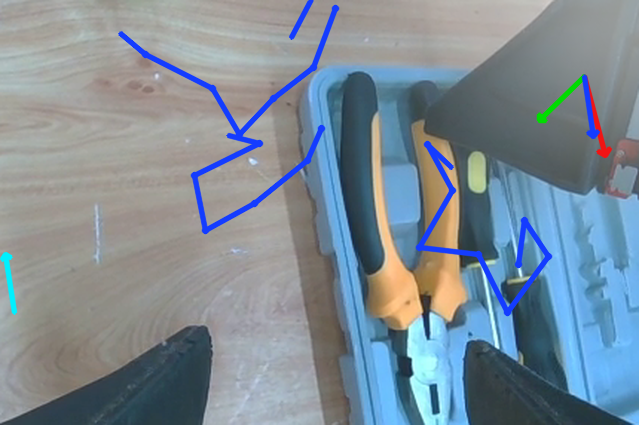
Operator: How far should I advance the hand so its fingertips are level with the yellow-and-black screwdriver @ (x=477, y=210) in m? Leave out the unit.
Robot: 0.118
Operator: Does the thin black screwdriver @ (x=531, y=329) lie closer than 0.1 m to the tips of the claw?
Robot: no
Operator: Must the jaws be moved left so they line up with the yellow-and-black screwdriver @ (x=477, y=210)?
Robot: no
